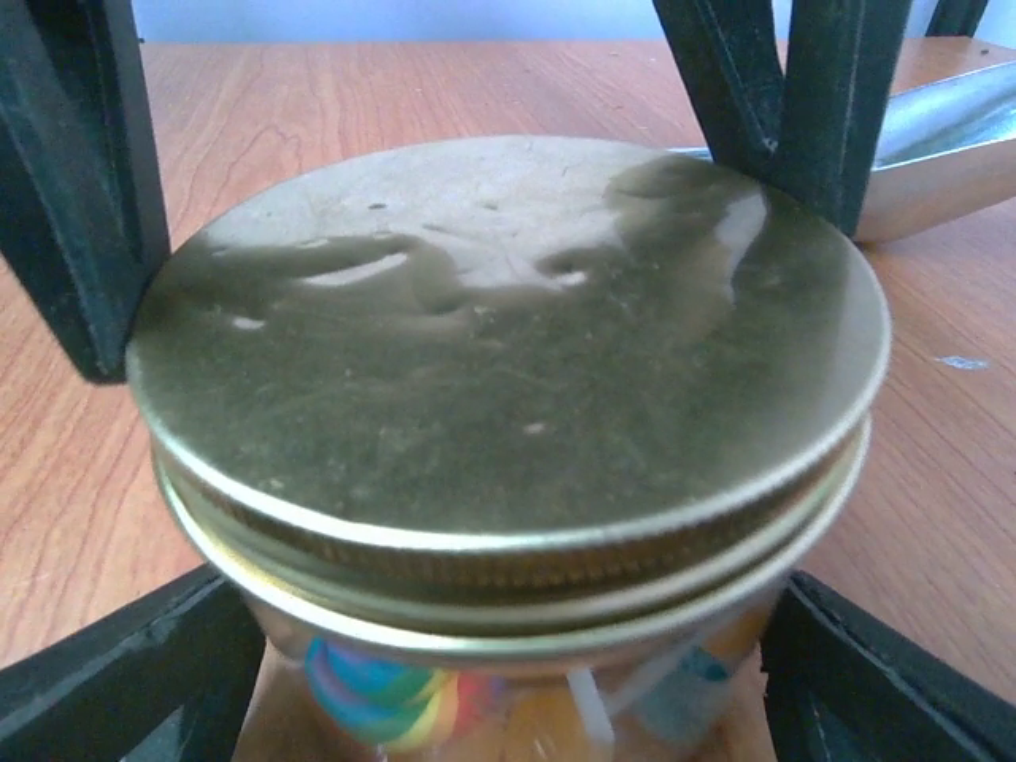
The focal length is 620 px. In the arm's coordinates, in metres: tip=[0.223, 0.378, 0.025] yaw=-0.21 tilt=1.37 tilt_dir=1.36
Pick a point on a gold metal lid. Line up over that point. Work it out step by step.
Gold metal lid: at (508, 351)
Where the gripper would land: (515, 600)
Gap right in the picture ≈ -0.002 m
Gap up in the picture ≈ -0.010 m (as if seen from straight overhead; perspective puts the point's pixel above the landing spot)
Picture right, in the arm's axes = (cos(yaw), sin(yaw)) = (cos(-0.21), sin(-0.21)) = (0.978, -0.208)
Picture up, in the arm's axes = (-sin(yaw), cos(yaw)) = (0.208, 0.978)
Move = gap right * picture right + gap up * picture up = -0.002 * (0.978, -0.208) + (-0.010) * (0.208, 0.978) = (-0.004, -0.009) m
Target = tip + move = (0.223, 0.378) + (-0.004, -0.009) = (0.219, 0.369) m
Length of the move = sqrt((-0.004)^2 + (-0.009)^2) = 0.010 m
Lined up already (within 0.02 m)? 0.010 < 0.02, so yes
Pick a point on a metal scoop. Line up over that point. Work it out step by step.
Metal scoop: at (954, 134)
Where the gripper would land: (515, 600)
Gap right in the picture ≈ 0.149 m
Gap up in the picture ≈ 0.167 m
Picture right, in the arm's axes = (cos(yaw), sin(yaw)) = (cos(-0.21), sin(-0.21)) = (0.978, -0.208)
Picture up, in the arm's axes = (-sin(yaw), cos(yaw)) = (0.208, 0.978)
Move = gap right * picture right + gap up * picture up = 0.149 * (0.978, -0.208) + 0.167 * (0.208, 0.978) = (0.180, 0.132) m
Target = tip + move = (0.223, 0.378) + (0.180, 0.132) = (0.403, 0.510) m
Length of the move = sqrt(0.180^2 + 0.132^2) = 0.223 m
Lined up already (within 0.02 m)? 0.223 >= 0.02, so no
